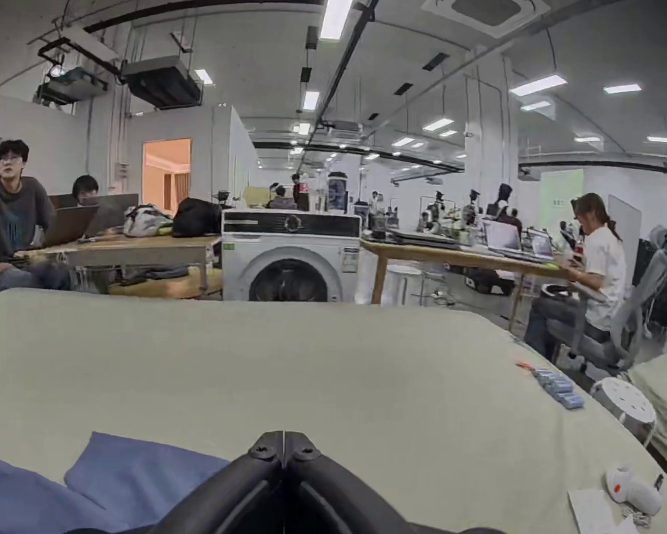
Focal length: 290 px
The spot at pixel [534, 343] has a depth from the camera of 1.586 metres.
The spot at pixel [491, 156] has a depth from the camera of 5.646 metres.
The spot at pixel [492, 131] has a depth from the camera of 5.543 metres.
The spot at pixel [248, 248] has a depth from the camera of 1.162 metres.
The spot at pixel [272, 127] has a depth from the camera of 7.689 metres.
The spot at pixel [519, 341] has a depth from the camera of 0.768 metres.
